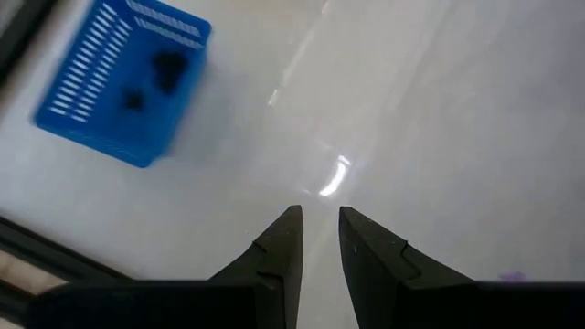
Input: Estimate the left/right move needed to align the gripper with the blue basket located at (114, 104). Give it in mm. Count right as positive.
Output: -208
Input: How much approach distance remains between the fingertips and the blue basket located at (114, 104), in mm?
Output: 228
Input: Compute the up-down displacement of the blue basket located at (114, 104) from the gripper's pointing axis in the tool frame. Give it in mm. Count down as positive.
Output: -10
